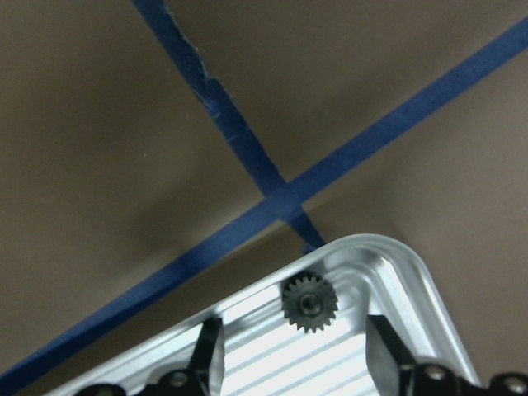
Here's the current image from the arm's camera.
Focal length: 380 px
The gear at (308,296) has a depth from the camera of 15.0 cm.
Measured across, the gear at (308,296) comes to 2.1 cm.
